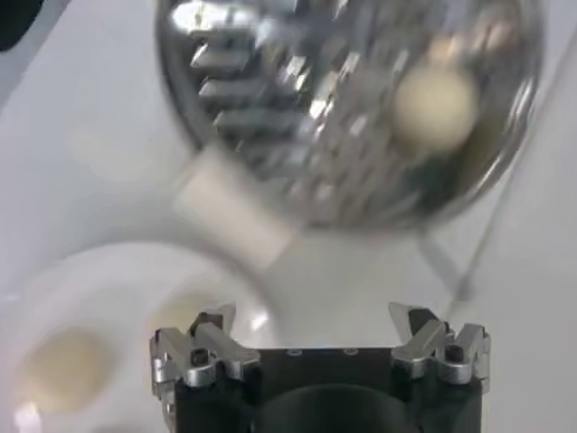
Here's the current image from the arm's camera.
closest to lens, the steamer bun @ (433,105) or the point at (337,404) = The point at (337,404).
greater camera distance (the point at (516,178), the point at (275,355)) = The point at (516,178).
the point at (138,371) z distance from camera = 16.8 inches.
camera range to the point at (255,273) = 18.3 inches.
the point at (541,22) depth estimate = 23.2 inches.
the point at (371,279) observed depth = 20.2 inches.
range the steamer bun @ (433,105) to the point at (138,371) = 15.8 inches.
